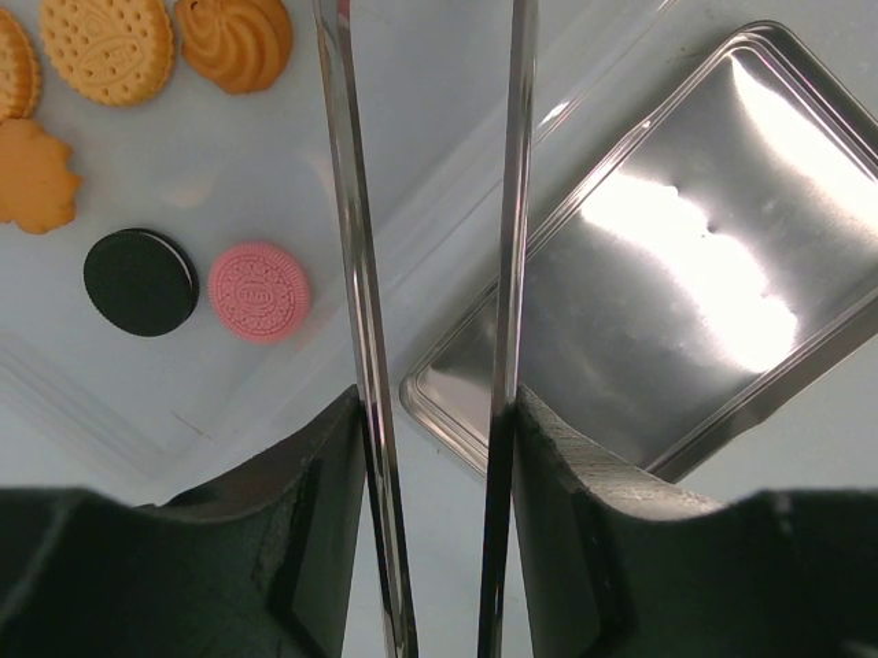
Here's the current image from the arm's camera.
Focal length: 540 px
**To drag the tray located at (703, 274) toward the middle of the image, which side of it do you hold, left or right?**
left

**Ignoring the half of the frame that the tray located at (703, 274) is in, which half remains to look at, left or right?**
left

**Is the round black sandwich cookie located at (141, 280) most distant from the left or right edge of the photo?**
right

